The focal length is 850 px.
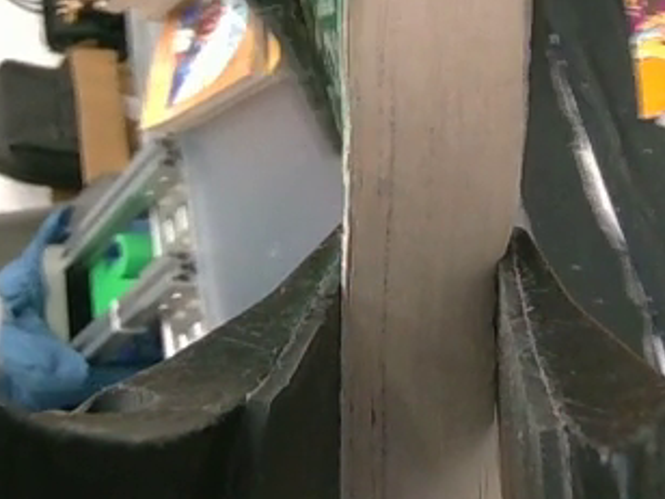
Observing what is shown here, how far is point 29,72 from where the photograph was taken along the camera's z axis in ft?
7.679

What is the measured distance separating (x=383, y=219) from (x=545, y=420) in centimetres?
5.7

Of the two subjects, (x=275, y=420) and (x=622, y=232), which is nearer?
(x=275, y=420)

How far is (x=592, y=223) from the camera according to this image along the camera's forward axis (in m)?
0.440

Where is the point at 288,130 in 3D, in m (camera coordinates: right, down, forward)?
(-0.035, -0.097, 0.697)

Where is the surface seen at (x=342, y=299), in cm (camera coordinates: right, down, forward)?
(0.2, 0.6, 11.5)

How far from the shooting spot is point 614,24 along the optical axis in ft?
1.421

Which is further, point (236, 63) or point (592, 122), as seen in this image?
point (236, 63)

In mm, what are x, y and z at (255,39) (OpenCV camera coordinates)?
(-64, -176, 715)

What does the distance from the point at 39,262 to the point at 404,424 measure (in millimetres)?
947

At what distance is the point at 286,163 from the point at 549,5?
288 millimetres

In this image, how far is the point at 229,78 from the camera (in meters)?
0.733

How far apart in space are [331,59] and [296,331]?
0.106 m

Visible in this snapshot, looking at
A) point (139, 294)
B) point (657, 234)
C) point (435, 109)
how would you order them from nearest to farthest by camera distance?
point (435, 109) < point (657, 234) < point (139, 294)

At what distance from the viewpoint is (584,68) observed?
1.473ft

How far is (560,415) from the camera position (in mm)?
69

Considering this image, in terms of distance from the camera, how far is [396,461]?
127 mm

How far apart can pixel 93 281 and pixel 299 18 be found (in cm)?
84.3

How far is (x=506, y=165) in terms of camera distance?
12.6 centimetres

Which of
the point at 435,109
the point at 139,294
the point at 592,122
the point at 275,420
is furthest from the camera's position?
the point at 139,294

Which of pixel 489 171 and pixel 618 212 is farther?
pixel 618 212

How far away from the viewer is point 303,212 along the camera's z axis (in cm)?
67.1
